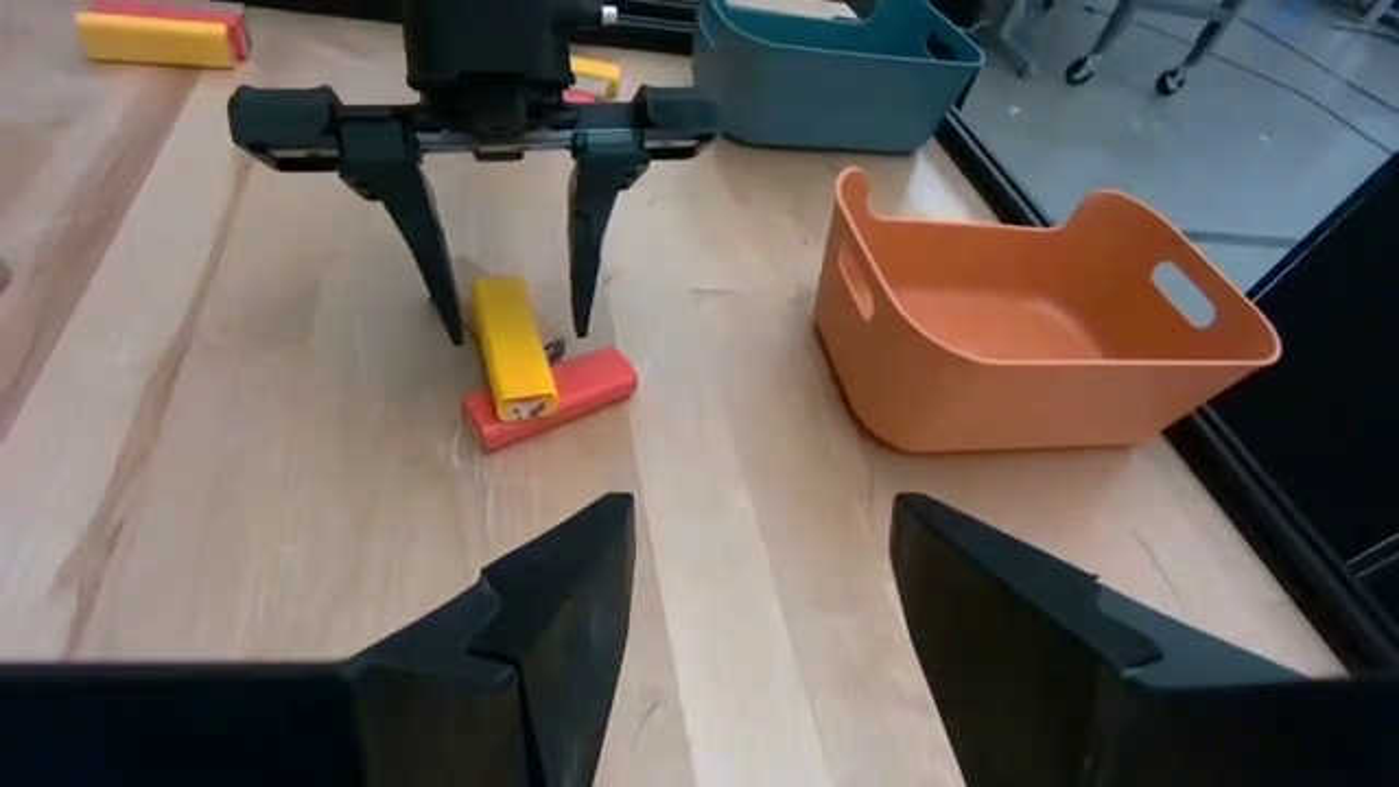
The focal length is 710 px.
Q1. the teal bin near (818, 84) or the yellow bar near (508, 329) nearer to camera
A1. yellow bar

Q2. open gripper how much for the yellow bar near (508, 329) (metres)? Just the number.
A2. 0.025

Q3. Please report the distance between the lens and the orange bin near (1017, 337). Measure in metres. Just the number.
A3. 0.417

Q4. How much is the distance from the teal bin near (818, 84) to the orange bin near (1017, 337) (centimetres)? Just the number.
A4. 21.7

